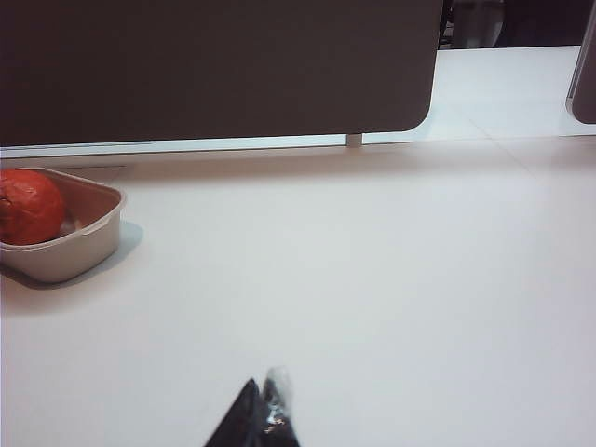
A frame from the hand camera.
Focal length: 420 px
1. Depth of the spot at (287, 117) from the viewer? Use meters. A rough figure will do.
Roughly 0.59 m.
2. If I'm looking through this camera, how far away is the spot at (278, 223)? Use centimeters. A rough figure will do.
Maybe 44 cm.
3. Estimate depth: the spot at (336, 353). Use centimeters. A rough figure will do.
Estimated at 29 cm.
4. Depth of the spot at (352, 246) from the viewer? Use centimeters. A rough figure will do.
The depth is 40 cm.
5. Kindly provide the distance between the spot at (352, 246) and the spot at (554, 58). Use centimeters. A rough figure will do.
About 107 cm apart.
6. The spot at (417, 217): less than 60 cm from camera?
Yes.
